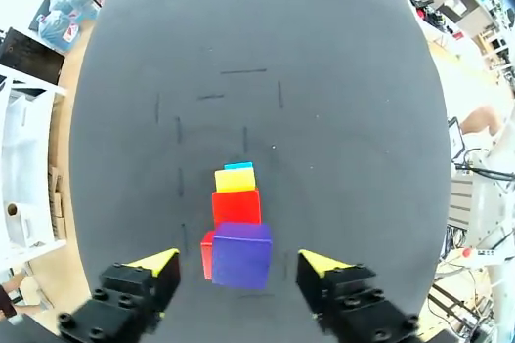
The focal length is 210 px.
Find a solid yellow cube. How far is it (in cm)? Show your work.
Location: (233, 179)
Endpoints: (216, 182), (254, 178)
Apparent span = √((254 - 216)² + (182 - 178)²) = 38 px
Real span ≈ 3.0 cm
Distance from the camera = focal length · real span / apparent span = 210 · 3.0 / 38 = 16.6 cm
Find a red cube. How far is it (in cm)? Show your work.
Location: (233, 206)
Endpoints: (213, 210), (260, 205)
Apparent span = √((260 - 213)² + (210 - 205)²) = 47 px
Real span ≈ 3.0 cm
Distance from the camera = focal length · real span / apparent span = 210 · 3.0 / 47 = 13.4 cm
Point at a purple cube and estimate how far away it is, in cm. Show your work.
Location: (241, 245)
Endpoints: (212, 256), (271, 256)
Apparent span = 271 - 212 = 59 px
Real span ≈ 2.9 cm
Distance from the camera = focal length · real span / apparent span = 210 · 2.9 / 59 = 10.3 cm
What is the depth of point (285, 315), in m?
0.251
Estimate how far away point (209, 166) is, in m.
0.251
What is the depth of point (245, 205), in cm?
13.1
